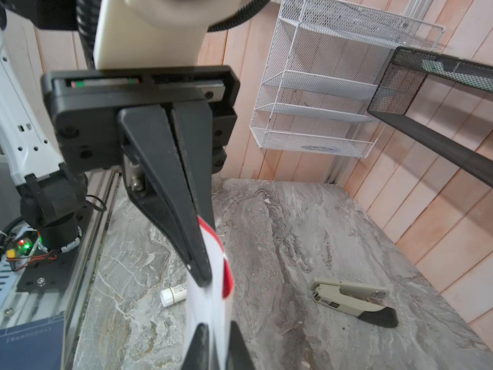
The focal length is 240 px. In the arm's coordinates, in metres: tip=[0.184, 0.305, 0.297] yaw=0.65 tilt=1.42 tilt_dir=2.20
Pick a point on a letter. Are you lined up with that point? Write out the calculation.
Letter: at (205, 307)
Where the gripper would land, going straight down: (213, 335)
Gap right in the picture ≈ -0.004 m
Gap up in the picture ≈ 0.012 m
Picture right, in the arm's axes = (cos(yaw), sin(yaw)) = (cos(0.65), sin(0.65)) = (0.796, 0.605)
Picture up, in the arm's axes = (-sin(yaw), cos(yaw)) = (-0.605, 0.796)
Move = gap right · picture right + gap up · picture up = -0.004 · (0.796, 0.605) + 0.012 · (-0.605, 0.796) = (-0.010, 0.007) m
Target = tip + move = (0.184, 0.305) + (-0.010, 0.007) = (0.174, 0.312) m
Distance to move = √((-0.010)² + 0.007²) = 0.012 m
Lined up (within 0.02 m)? 0.012 < 0.02, so yes
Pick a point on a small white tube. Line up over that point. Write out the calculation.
Small white tube: at (173, 295)
Where the gripper would land, going straight down: (213, 335)
Gap right in the picture ≈ -0.024 m
Gap up in the picture ≈ 0.185 m
Picture right, in the arm's axes = (cos(yaw), sin(yaw)) = (cos(0.65), sin(0.65)) = (0.796, 0.605)
Picture up, in the arm's axes = (-sin(yaw), cos(yaw)) = (-0.605, 0.796)
Move = gap right · picture right + gap up · picture up = -0.024 · (0.796, 0.605) + 0.185 · (-0.605, 0.796) = (-0.131, 0.133) m
Target = tip + move = (0.184, 0.305) + (-0.131, 0.133) = (0.053, 0.438) m
Distance to move = √((-0.131)² + 0.133²) = 0.187 m
Lined up before moving (within 0.02 m)? 0.187 ≥ 0.02, so no
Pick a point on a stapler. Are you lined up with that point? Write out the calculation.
Stapler: at (351, 301)
Where the gripper would land, going straight down: (213, 335)
Gap right in the picture ≈ 0.293 m
Gap up in the picture ≈ 0.202 m
Picture right, in the arm's axes = (cos(yaw), sin(yaw)) = (cos(0.65), sin(0.65)) = (0.796, 0.605)
Picture up, in the arm's axes = (-sin(yaw), cos(yaw)) = (-0.605, 0.796)
Move = gap right · picture right + gap up · picture up = 0.293 · (0.796, 0.605) + 0.202 · (-0.605, 0.796) = (0.111, 0.338) m
Target = tip + move = (0.184, 0.305) + (0.111, 0.338) = (0.295, 0.643) m
Distance to move = √(0.111² + 0.338²) = 0.356 m
Lined up (within 0.02 m)? 0.356 ≥ 0.02, so no
